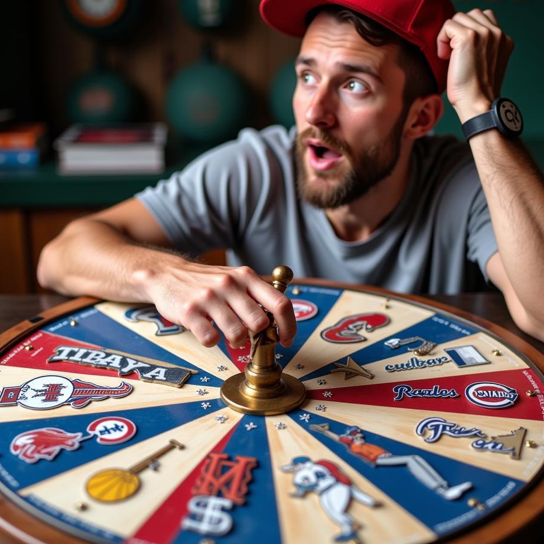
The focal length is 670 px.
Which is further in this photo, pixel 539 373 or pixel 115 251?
pixel 115 251

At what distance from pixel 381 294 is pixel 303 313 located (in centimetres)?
18

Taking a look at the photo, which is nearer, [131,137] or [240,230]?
[240,230]

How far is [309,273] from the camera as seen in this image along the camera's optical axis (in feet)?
5.76

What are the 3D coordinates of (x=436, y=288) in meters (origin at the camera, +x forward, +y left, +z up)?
(1.71, -0.42, -0.04)

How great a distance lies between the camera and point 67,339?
1.09m

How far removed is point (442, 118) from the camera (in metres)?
3.04

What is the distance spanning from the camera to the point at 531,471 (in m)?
0.76

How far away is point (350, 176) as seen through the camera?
1531mm

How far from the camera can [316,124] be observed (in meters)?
1.47

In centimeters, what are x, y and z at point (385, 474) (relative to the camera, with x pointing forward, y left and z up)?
(76, -13, -23)

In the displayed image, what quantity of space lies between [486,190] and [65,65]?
245cm

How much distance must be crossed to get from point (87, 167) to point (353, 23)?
1.56m

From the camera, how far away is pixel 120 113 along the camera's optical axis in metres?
3.04

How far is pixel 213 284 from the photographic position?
100 centimetres

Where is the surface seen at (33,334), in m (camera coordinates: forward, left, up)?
(1.11, 0.39, -0.10)

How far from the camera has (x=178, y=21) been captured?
3118 millimetres

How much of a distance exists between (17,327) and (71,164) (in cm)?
169

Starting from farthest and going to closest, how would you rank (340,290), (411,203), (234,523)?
(411,203) > (340,290) > (234,523)

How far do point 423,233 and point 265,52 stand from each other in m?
1.79

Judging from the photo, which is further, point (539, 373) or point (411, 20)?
point (411, 20)

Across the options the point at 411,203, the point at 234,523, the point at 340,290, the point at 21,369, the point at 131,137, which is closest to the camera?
the point at 234,523

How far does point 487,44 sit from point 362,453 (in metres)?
0.99
